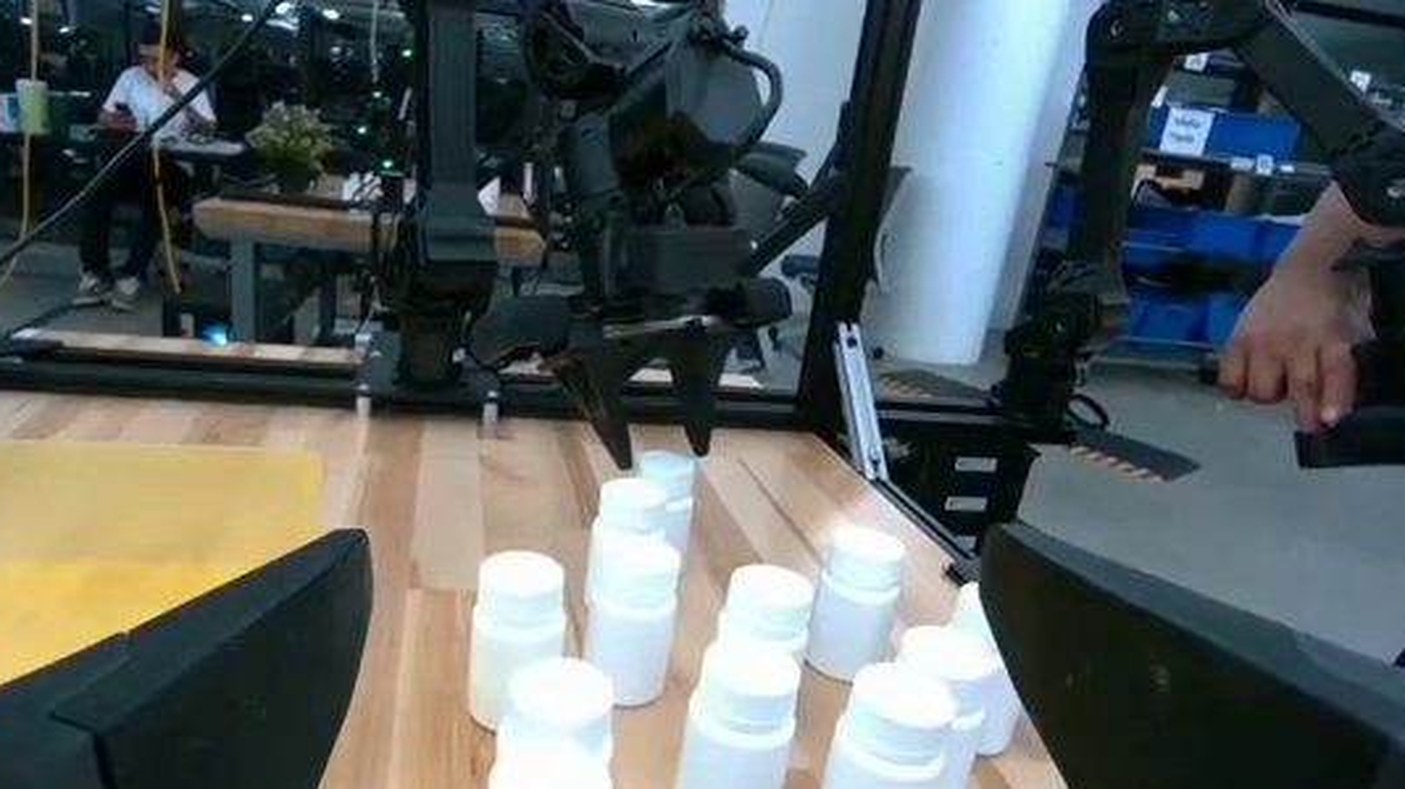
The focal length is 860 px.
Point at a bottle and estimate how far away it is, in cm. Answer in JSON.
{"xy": [740, 724], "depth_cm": 30.3}
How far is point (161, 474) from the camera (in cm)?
45.1
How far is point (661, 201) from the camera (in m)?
0.467
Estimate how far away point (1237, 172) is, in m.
4.097
